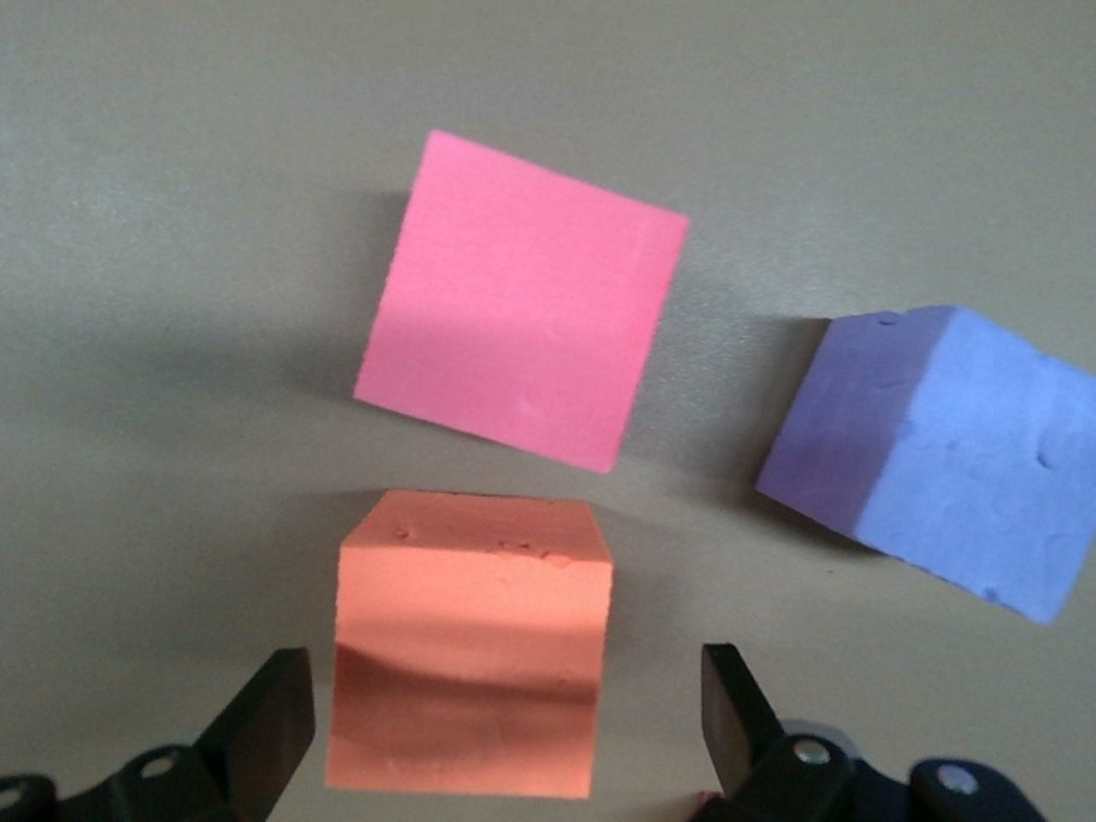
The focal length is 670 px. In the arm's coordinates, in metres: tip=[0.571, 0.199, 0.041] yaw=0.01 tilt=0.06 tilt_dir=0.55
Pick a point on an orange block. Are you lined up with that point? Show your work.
Orange block: pixel (470, 660)
Going straight down, the gripper lands at: (508, 654)
Error right in the picture ≈ -0.008 m
Error up in the picture ≈ 0.007 m
Picture right, in the arm's axes = (cos(yaw), sin(yaw)) = (cos(0.01), sin(0.01)) = (1.000, 0.010)
Picture up, in the arm's axes = (-sin(yaw), cos(yaw)) = (-0.010, 1.000)
Move = error right * picture right + error up * picture up = -0.008 * (1.000, 0.010) + 0.007 * (-0.010, 1.000) = (-0.008, 0.007) m
New position = tip + move = (0.571, 0.199) + (-0.008, 0.007) = (0.563, 0.206) m
Distance to move = sqrt((-0.008)^2 + 0.007^2) = 0.011 m
Lined up (within 0.02 m)? 0.011 < 0.02, so yes
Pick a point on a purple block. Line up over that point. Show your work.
Purple block: pixel (934, 454)
Going straight down, the gripper lands at: (508, 654)
Error right in the picture ≈ 0.101 m
Error up in the picture ≈ 0.050 m
Picture right, in the arm's axes = (cos(yaw), sin(yaw)) = (cos(0.01), sin(0.01)) = (1.000, 0.010)
Picture up, in the arm's axes = (-sin(yaw), cos(yaw)) = (-0.010, 1.000)
Move = error right * picture right + error up * picture up = 0.101 * (1.000, 0.010) + 0.050 * (-0.010, 1.000) = (0.101, 0.051) m
New position = tip + move = (0.571, 0.199) + (0.101, 0.051) = (0.672, 0.250) m
Distance to move = sqrt(0.101^2 + 0.051^2) = 0.113 m
Lined up to begin with (within 0.02 m)? 0.113 >= 0.02, so no
